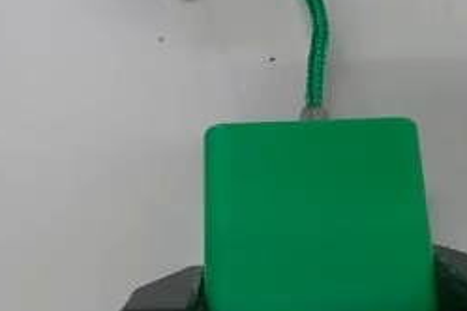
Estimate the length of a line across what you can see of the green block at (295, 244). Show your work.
Real size ~ 2.6 cm
Endpoints: (205, 248), (430, 240)
Size in the image = sqrt((430 - 205)**2 + (248 - 240)**2) = 225 px
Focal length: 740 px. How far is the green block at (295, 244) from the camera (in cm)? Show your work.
Distance from the camera = focal length * real size / size in the image = 740 * 2.6 / 225 = 8.6 cm
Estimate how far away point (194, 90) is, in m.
0.125
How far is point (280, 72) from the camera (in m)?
0.125
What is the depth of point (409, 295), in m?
0.083
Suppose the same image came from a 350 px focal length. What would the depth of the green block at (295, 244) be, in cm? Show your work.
Distance from the camera = focal length * real size / size in the image = 350 * 2.6 / 225 = 4.0 cm
